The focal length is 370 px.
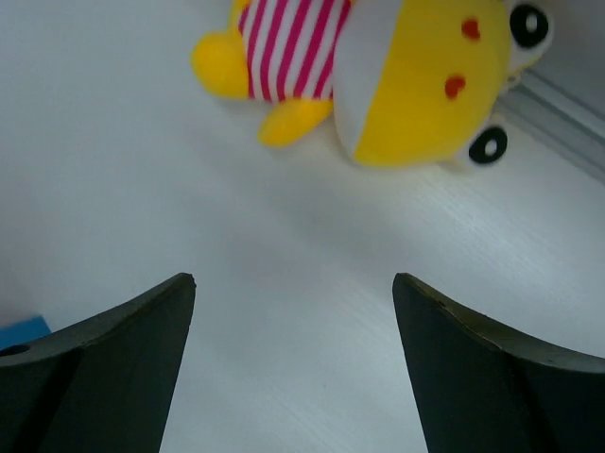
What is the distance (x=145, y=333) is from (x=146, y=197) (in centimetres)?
23.5

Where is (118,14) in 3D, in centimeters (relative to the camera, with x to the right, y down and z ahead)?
(-15.4, -18.0, 30.7)

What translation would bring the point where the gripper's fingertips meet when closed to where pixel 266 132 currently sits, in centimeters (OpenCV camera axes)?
(-2.0, -8.3, 9.0)

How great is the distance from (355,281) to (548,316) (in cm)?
13.2

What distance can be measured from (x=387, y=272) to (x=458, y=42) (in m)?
0.153

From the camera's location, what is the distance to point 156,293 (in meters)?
0.116

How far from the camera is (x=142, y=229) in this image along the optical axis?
1.038 feet

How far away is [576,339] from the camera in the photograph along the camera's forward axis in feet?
0.805

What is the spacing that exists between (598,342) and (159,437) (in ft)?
0.897

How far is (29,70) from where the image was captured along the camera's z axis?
1.087 feet

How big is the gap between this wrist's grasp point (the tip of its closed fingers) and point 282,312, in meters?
0.151

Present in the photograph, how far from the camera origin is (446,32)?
0.590 feet

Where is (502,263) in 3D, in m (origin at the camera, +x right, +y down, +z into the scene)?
(0.138, 0.023, 0.253)

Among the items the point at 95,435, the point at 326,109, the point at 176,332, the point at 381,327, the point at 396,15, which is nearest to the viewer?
the point at 95,435

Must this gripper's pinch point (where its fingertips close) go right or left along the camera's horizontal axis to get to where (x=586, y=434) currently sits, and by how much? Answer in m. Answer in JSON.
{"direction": "right", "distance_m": 0.045}

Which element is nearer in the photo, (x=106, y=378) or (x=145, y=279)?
(x=106, y=378)

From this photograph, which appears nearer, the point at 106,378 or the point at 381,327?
the point at 106,378

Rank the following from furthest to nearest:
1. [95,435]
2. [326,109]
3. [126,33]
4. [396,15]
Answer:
1. [126,33]
2. [326,109]
3. [396,15]
4. [95,435]

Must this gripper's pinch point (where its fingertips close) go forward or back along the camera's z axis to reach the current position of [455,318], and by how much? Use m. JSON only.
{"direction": "back", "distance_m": 0.053}

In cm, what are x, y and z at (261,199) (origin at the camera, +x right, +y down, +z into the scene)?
(-3.2, -2.3, 28.9)

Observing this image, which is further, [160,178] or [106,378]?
[160,178]

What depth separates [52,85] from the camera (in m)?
0.327

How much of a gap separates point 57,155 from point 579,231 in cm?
41.9

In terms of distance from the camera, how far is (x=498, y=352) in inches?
2.91

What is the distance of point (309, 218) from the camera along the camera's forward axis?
0.282m

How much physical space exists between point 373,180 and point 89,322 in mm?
213

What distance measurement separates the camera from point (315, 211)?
28.0 cm
